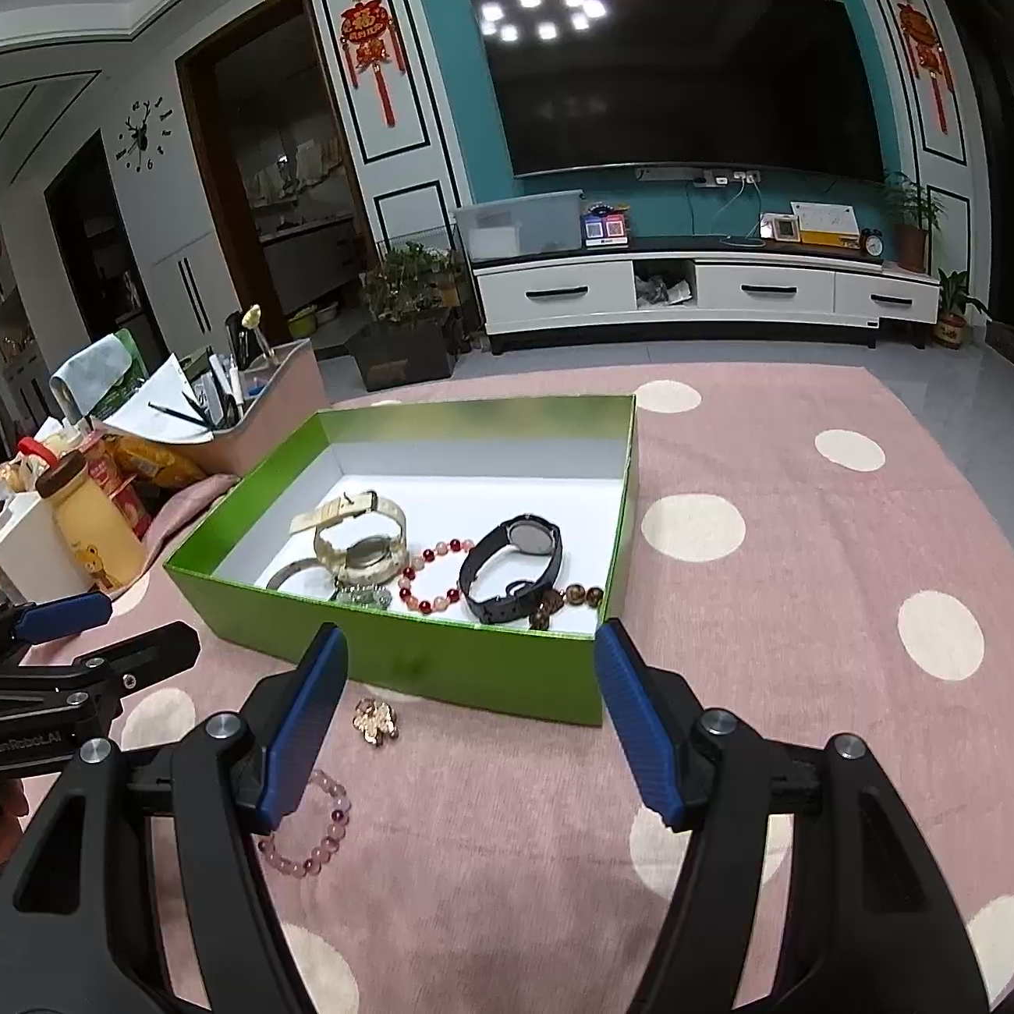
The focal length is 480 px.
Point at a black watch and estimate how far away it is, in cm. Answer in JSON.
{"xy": [530, 533], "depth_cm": 29.8}
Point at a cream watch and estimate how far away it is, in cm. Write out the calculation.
Position in the image: (374, 558)
Opposite edges: (328, 502), (396, 574)
Apparent size = sqrt((396 - 328)^2 + (574 - 502)^2) = 99 px
Physical size: about 6.6 cm
Distance = focal length * physical size / apparent size = 480 * 6.6 / 99 = 32.0 cm
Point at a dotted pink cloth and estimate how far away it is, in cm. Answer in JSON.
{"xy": [829, 583], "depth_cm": 23.1}
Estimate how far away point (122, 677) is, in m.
0.117
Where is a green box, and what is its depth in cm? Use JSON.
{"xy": [521, 448], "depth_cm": 36.5}
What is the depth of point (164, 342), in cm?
260.2
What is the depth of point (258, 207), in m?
3.092
